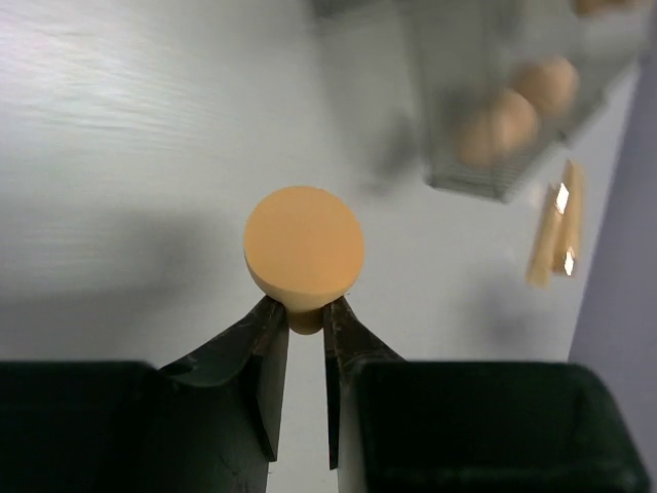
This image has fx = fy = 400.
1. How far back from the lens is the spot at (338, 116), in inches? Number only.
10.4
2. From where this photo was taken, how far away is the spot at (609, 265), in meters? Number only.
0.683
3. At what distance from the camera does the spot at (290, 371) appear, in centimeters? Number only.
28.5
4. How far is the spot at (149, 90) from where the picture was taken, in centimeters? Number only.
18.9
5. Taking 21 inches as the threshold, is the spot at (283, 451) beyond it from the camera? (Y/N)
N
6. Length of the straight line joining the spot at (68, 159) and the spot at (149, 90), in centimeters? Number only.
4.9
